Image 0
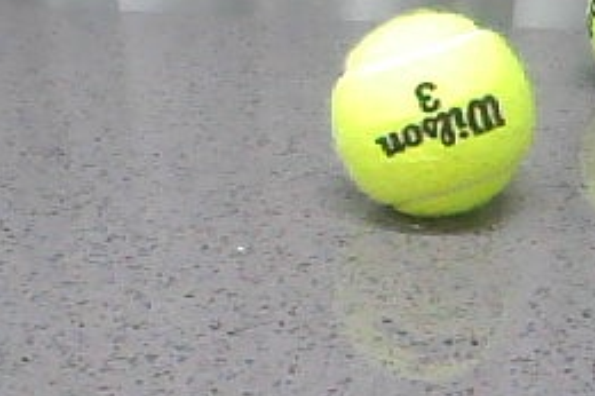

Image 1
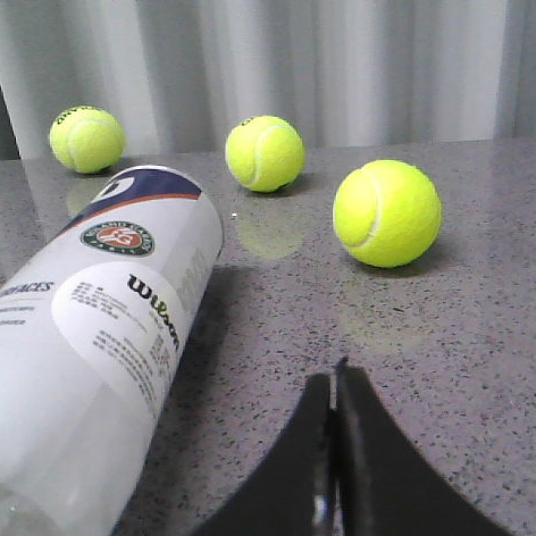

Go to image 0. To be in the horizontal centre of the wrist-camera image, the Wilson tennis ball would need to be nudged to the left.
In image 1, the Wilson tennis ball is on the left.
